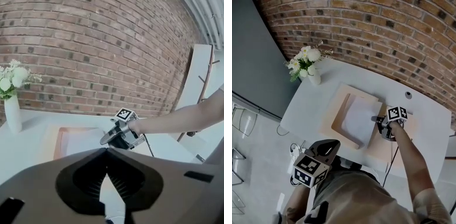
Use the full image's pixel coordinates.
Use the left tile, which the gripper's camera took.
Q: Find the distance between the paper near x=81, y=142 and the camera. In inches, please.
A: 16.3 in
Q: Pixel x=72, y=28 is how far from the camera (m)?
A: 0.376 m
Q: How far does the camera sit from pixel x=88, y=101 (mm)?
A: 655 mm
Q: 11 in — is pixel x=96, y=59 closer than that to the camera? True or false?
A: false
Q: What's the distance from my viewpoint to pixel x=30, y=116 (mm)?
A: 433 mm
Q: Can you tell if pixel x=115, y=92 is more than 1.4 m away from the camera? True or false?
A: false
